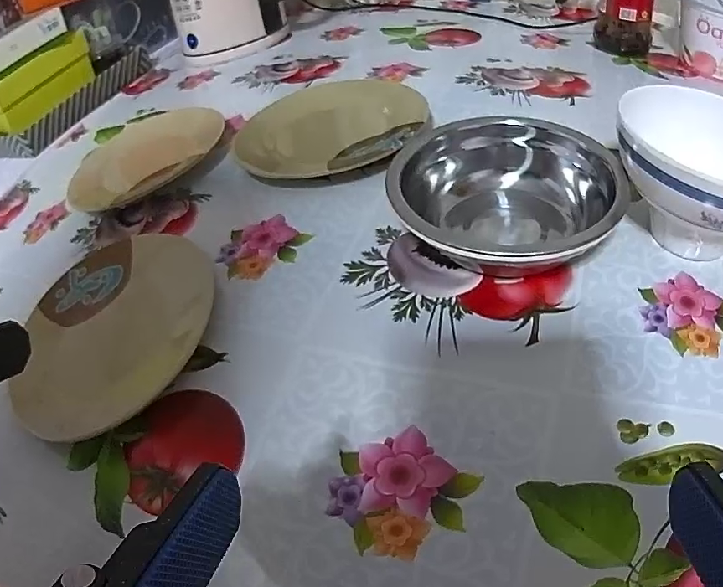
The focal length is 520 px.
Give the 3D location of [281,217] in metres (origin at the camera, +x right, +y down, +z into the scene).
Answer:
(-0.052, -0.049, 0.327)

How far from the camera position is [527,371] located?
219 millimetres

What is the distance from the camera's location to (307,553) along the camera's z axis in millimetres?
182

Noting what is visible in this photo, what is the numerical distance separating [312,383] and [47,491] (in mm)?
157

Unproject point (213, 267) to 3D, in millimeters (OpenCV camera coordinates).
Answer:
(-91, -16, 307)

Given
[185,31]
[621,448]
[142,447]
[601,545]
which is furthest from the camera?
[185,31]

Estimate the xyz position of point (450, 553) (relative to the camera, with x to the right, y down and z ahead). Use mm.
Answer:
(30, 96, 172)

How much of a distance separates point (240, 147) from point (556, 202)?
9.13 inches

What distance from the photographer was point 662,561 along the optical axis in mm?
148

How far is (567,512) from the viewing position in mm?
172

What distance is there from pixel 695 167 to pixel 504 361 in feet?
0.55

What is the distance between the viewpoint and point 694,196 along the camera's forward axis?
0.643 feet

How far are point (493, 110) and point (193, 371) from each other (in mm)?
296

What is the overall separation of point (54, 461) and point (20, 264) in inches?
8.39

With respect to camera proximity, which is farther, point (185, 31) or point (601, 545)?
point (185, 31)

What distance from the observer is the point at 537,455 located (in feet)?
0.63

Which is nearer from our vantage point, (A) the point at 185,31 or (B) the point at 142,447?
(B) the point at 142,447

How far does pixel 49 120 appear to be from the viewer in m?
0.52

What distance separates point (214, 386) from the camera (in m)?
0.24

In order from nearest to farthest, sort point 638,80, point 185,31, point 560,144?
point 560,144, point 638,80, point 185,31

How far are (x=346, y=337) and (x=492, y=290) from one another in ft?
0.25

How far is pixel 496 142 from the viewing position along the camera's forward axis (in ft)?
0.96

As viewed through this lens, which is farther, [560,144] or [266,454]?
[560,144]
